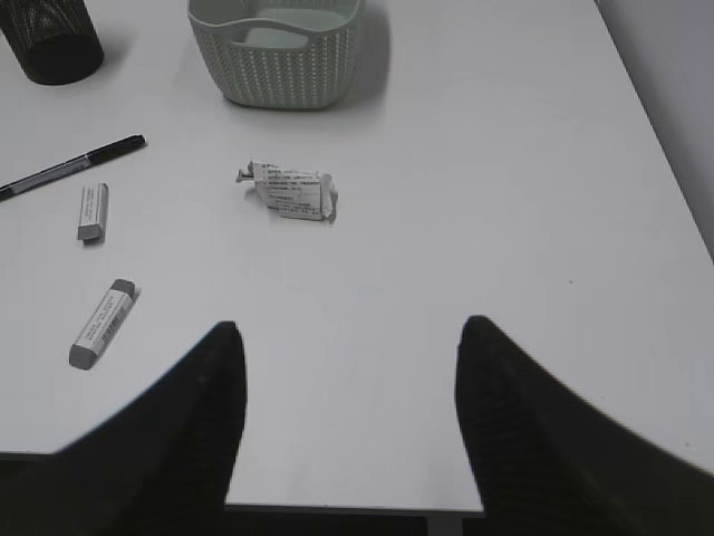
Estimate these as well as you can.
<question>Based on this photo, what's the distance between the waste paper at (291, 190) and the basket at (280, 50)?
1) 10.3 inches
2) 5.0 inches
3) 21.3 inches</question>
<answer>2</answer>
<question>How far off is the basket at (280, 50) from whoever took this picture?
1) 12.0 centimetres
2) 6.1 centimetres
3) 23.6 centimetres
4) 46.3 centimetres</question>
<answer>4</answer>
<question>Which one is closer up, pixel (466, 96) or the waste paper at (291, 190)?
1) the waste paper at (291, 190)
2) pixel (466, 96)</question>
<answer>1</answer>
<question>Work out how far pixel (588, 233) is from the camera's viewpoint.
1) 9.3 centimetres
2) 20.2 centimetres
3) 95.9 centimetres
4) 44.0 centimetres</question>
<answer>4</answer>
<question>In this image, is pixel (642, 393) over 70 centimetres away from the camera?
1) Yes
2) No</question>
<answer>2</answer>
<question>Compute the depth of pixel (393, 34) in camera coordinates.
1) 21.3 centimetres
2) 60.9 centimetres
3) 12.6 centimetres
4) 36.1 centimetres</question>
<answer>2</answer>
